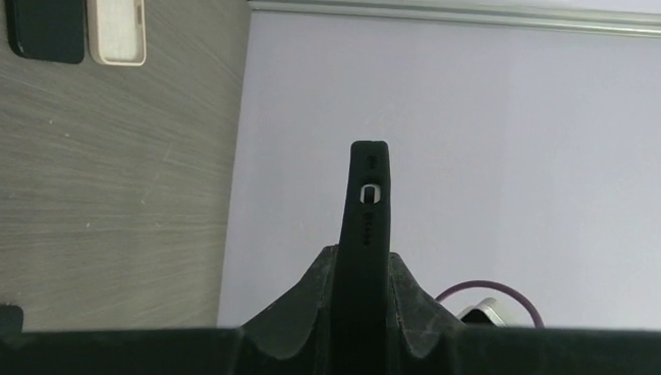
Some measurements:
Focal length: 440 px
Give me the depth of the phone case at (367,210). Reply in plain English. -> From the lens, the phone case at (367,210) is about 4.6 in away.
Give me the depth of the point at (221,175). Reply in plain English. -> From the lens, the point at (221,175) is about 30.7 in away.
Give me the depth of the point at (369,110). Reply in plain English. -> From the lens, the point at (369,110) is about 33.0 in away.
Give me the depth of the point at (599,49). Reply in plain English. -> From the lens, the point at (599,49) is about 31.3 in away.
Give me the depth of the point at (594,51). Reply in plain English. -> From the lens, the point at (594,51) is about 31.3 in away.
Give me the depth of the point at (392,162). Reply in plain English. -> From the lens, the point at (392,162) is about 32.5 in away.
